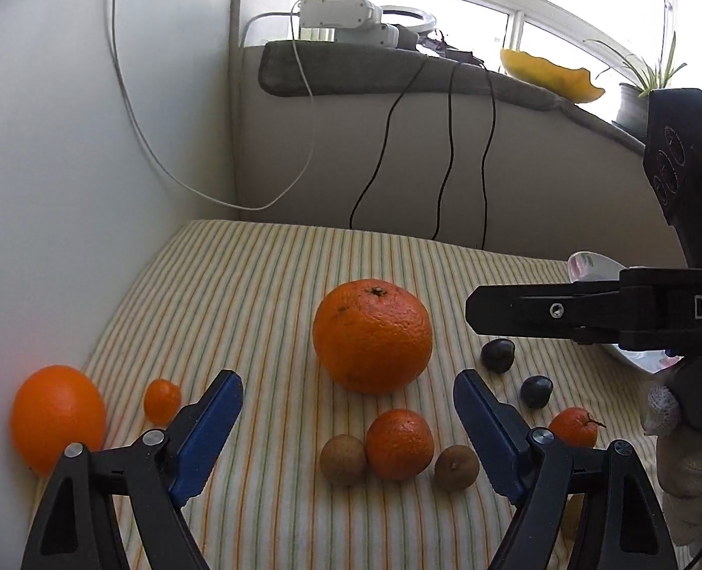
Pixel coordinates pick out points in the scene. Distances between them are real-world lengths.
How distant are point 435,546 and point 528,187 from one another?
1.576ft

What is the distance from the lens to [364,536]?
0.117 metres

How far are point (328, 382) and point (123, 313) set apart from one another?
178 mm

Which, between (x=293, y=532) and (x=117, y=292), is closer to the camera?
(x=293, y=532)

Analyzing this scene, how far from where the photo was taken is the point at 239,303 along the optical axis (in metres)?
0.229

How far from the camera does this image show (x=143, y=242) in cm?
24.2

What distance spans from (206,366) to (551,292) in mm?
196

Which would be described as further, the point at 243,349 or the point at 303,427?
the point at 243,349

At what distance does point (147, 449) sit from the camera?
0.059 metres

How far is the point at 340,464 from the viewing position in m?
0.133

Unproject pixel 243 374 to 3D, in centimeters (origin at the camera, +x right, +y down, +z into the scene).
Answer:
(-6.8, 5.7, 18.4)

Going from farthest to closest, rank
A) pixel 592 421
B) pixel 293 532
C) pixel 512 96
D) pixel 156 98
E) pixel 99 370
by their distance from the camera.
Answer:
1. pixel 512 96
2. pixel 156 98
3. pixel 99 370
4. pixel 592 421
5. pixel 293 532

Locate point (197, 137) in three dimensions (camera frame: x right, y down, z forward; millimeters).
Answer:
(-181, -176, 305)

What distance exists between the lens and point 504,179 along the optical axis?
412 mm

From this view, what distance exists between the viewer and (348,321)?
16.4cm

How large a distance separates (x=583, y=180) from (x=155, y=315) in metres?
0.609

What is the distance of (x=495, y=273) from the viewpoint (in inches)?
11.32

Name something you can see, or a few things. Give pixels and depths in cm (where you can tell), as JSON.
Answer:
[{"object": "white wall", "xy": [52, 206]}, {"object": "tiny tangerine", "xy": [161, 399], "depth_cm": 14.6}, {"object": "big orange", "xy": [373, 336], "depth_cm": 16.0}]
